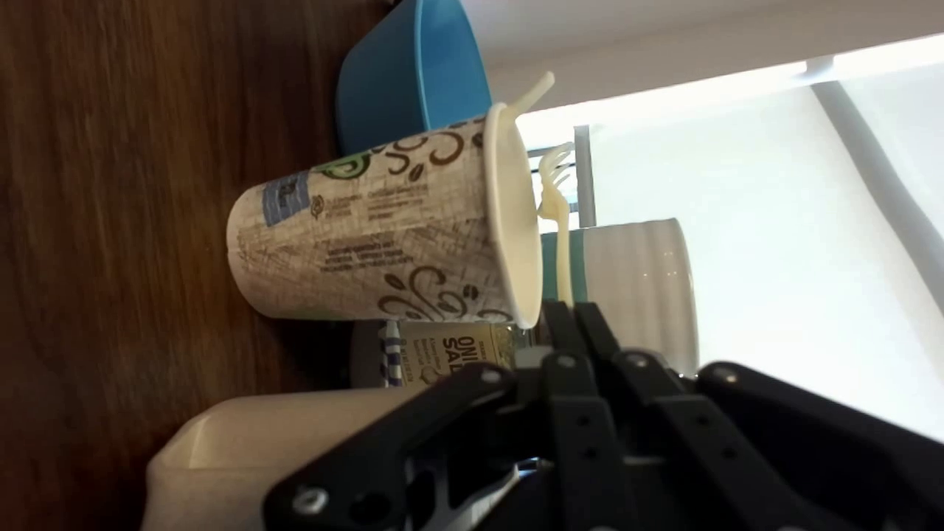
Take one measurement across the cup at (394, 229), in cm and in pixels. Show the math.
Physical span ≈ 13.0 cm
Edges: (228, 248), (535, 213)
Span in the image = sqrt((535 - 228)^2 + (248 - 213)^2) = 309 px
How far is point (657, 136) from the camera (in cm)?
148.7
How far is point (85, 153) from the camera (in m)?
0.17
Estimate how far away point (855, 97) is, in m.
1.32
